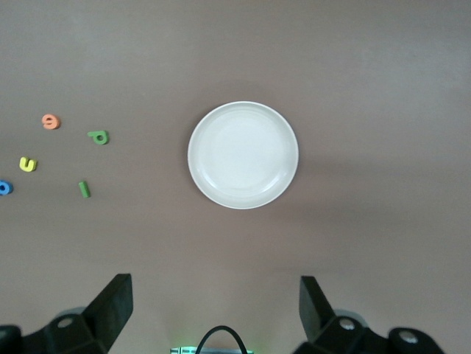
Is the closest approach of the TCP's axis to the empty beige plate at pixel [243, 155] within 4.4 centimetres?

No.

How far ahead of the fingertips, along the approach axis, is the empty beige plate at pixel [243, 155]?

15.0 inches.

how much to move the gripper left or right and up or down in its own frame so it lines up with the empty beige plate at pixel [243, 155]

1.0 inches right, 2.3 inches up.

